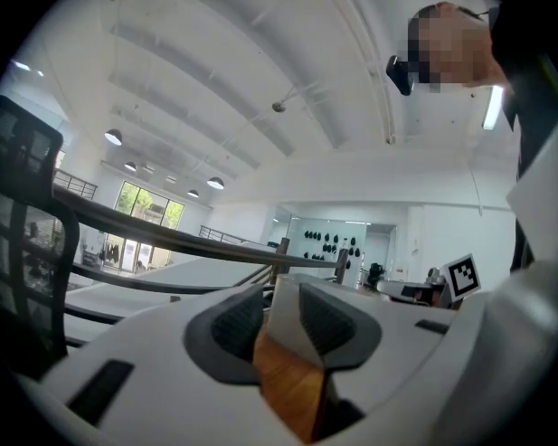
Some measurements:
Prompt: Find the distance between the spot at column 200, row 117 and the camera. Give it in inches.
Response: 110.1 inches

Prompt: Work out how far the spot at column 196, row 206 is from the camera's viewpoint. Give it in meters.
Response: 6.513 meters

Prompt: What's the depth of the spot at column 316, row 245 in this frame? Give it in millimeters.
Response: 4615 millimeters

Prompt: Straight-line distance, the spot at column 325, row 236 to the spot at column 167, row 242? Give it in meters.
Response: 4.546 meters

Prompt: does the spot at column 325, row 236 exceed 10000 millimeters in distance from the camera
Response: no

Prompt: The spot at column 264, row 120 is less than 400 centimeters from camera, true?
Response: yes

